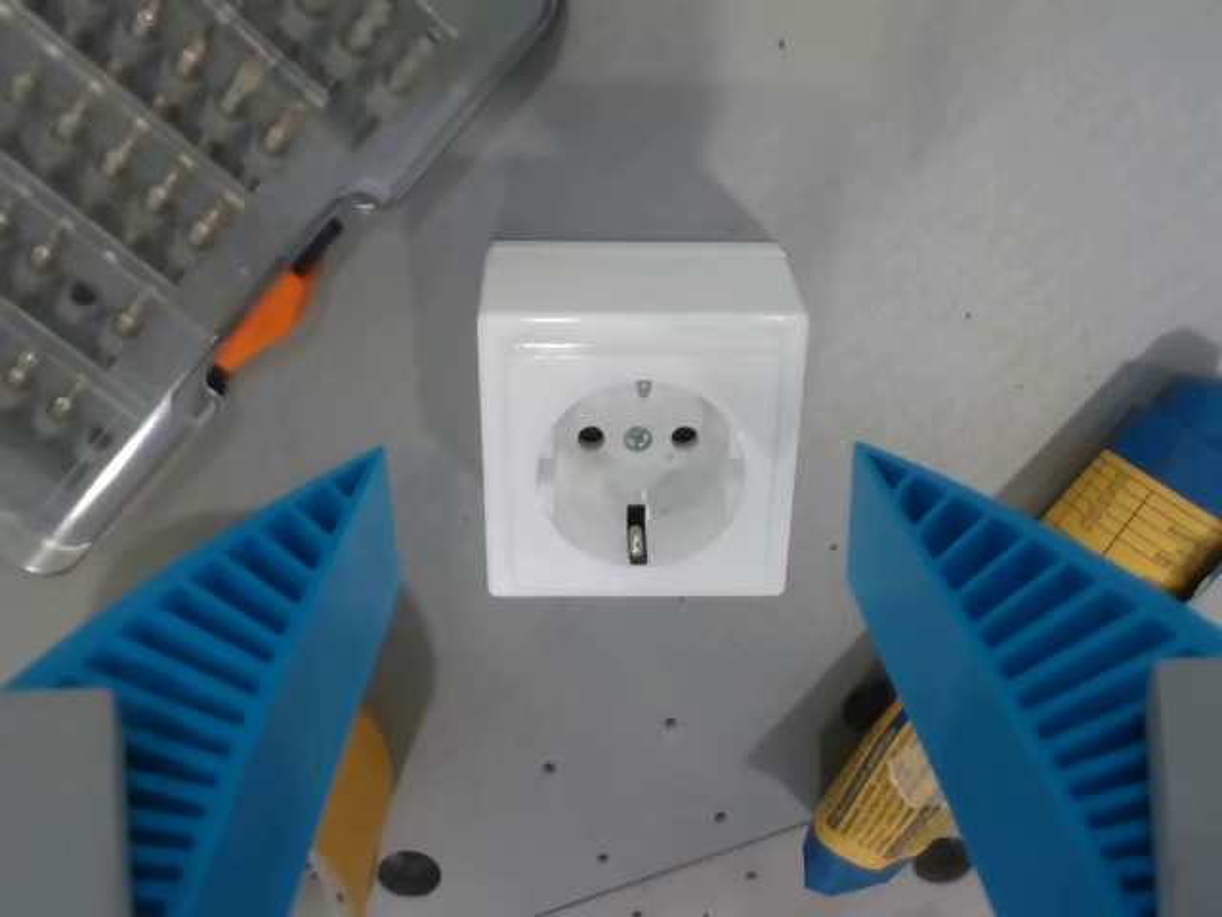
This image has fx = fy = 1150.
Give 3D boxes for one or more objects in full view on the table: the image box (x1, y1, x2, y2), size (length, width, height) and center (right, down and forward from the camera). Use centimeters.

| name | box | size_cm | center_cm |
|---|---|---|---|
| white power socket | [479, 243, 808, 596] | [6.1, 6.0, 5.0] | [0.5, -1.1, 24.1] |

